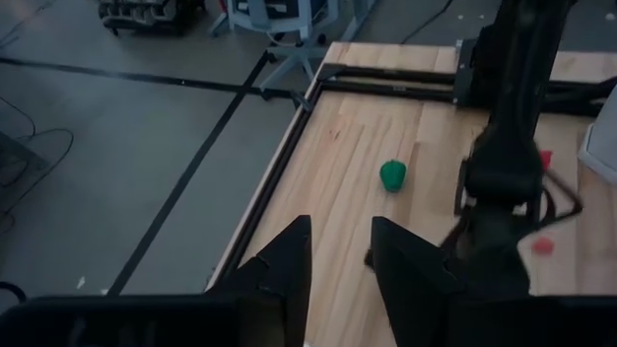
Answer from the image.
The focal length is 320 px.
**Question:** depth from camera for pixel <328, 258>
**Answer:** 0.561m

**Question:** how far away is pixel <171, 85> from the camera in this shot
**Answer:** 2.458m

**Question:** the depth at pixel <374, 88>?
**Answer:** 0.755m

**Question:** What distance is pixel <497, 40> from the camera at?
**Answer:** 0.511m

**Question:** Please report the distance between the lens and pixel <93, 82>.
**Answer:** 2.723m

**Question:** Pixel <227, 250> and pixel <308, 66>: distance?
**Answer:** 1.773m

**Question:** Which is the more faraway one, pixel <308, 66> or pixel <227, 250>?
**Answer:** pixel <308, 66>

**Question:** What's the distance between pixel <93, 82> and pixel <497, 40>?
**Answer:** 3.128m

